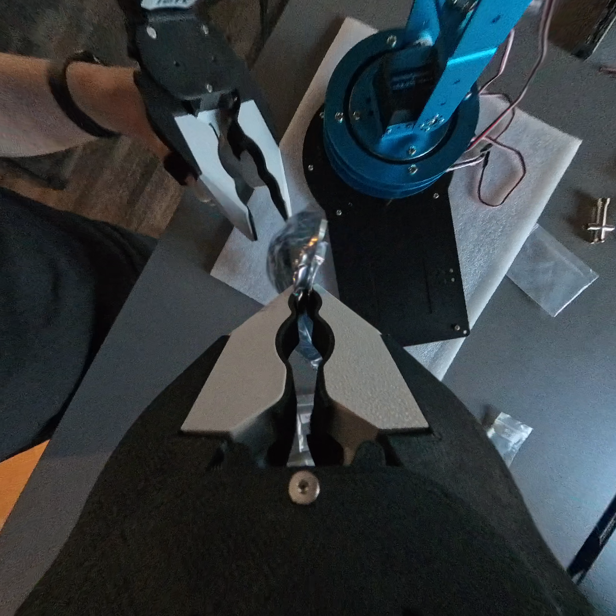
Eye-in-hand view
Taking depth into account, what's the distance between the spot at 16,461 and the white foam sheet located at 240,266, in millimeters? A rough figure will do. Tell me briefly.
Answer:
Somewhere around 1992 millimeters.
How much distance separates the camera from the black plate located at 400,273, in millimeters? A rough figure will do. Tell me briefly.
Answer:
Close to 275 millimeters.
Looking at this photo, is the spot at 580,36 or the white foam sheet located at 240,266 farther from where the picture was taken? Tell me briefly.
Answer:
Probably the spot at 580,36.
